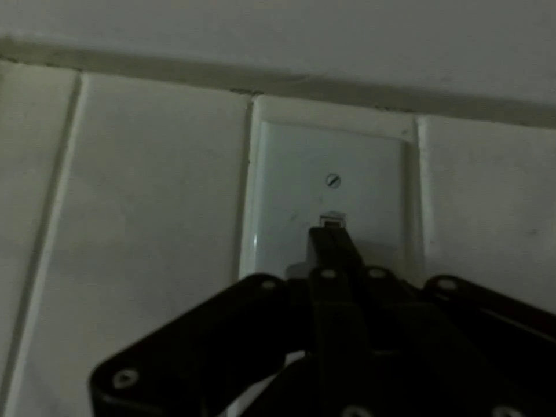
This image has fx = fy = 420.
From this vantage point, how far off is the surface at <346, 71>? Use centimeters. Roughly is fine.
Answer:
20 cm.
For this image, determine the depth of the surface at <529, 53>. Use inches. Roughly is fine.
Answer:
9 in.
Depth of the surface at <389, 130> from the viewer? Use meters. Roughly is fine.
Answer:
0.21 m.
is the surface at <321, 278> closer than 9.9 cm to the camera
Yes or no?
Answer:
No.
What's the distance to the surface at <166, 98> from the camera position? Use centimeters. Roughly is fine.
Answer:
20 cm.
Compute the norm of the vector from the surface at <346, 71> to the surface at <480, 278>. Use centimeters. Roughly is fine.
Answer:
11 cm.
